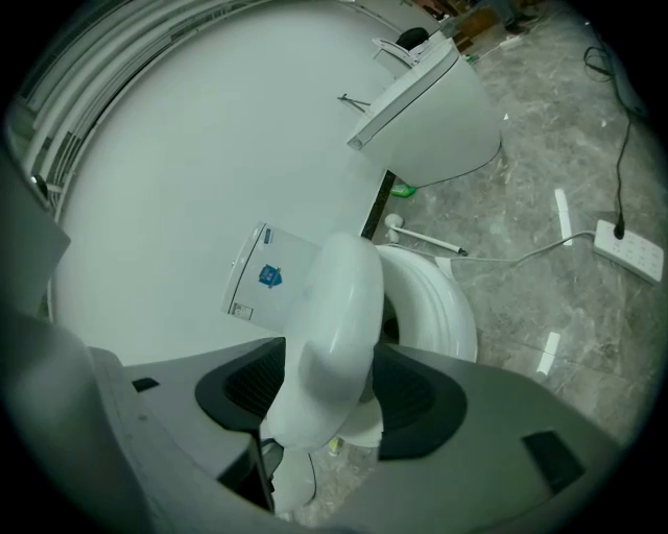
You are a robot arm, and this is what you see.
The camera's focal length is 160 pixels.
Please tell me the depth of pixel column 333, row 226 as seen from the camera. Answer in millimetres. Answer in a sentence.
The distance between the camera and pixel column 333, row 226 comes out to 983 millimetres.
Please tell me the depth of pixel column 321, row 216 as seen from the camera. Answer in millimetres. Answer in a sentence.
The distance between the camera and pixel column 321, row 216 comes out to 946 millimetres.
Please tell me the depth of pixel column 375, row 122 as seen from the camera. Answer in millimetres. Answer in a sentence.
The distance between the camera and pixel column 375, row 122 comes out to 522 millimetres.
Please tell me the depth of pixel column 228, row 190 as seen from the camera. Answer in millimetres. Answer in a sentence.
The distance between the camera and pixel column 228, row 190 comes out to 728 millimetres.
Please tell me the depth of pixel column 371, row 197 as seen from the camera. Answer in millimetres. Answer in a sentence.
The distance between the camera and pixel column 371, row 197 comes out to 1059 millimetres.
Please tell me the depth of pixel column 296, row 201 as seen from the camera. Answer in millimetres. Answer in a sentence.
The distance between the camera and pixel column 296, row 201 comes out to 877 millimetres.
Please tell me the depth of pixel column 213, row 167 as seen from the camera. Answer in millimetres. Answer in a sentence.
Pixel column 213, row 167 lies at roughly 675 millimetres from the camera.
How far is pixel column 375, row 122 to pixel column 228, row 190, in millimetres? Answer in a sentence.
The distance separating pixel column 375, row 122 and pixel column 228, row 190 is roughly 801 millimetres.
